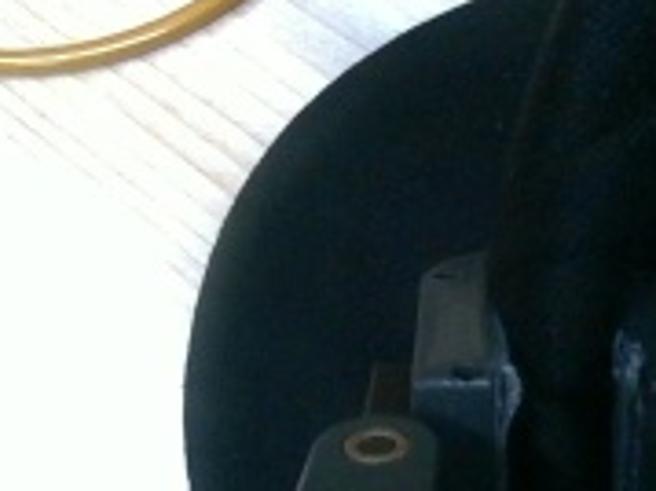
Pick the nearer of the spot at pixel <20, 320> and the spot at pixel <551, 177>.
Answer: The spot at pixel <551, 177>
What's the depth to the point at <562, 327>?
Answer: 9 centimetres
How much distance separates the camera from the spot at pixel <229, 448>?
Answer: 16 centimetres
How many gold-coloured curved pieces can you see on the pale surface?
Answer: Just one is visible.
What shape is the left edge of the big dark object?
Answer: It's a smooth, rounded arc.
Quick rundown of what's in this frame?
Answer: A large dark object with a curved edge covers much of the view, with dark gripper-like hardware in front of it, over a pale wood-grain surface with part of a gold-coloured curved piece at the top left.
